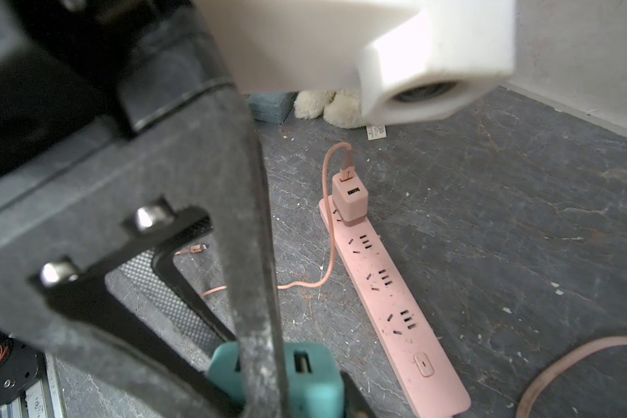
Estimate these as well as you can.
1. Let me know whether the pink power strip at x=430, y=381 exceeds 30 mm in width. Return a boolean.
True
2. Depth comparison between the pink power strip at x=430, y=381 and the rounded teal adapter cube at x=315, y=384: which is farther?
The pink power strip.
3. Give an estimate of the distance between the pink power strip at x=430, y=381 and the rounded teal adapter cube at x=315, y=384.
About 219 mm.
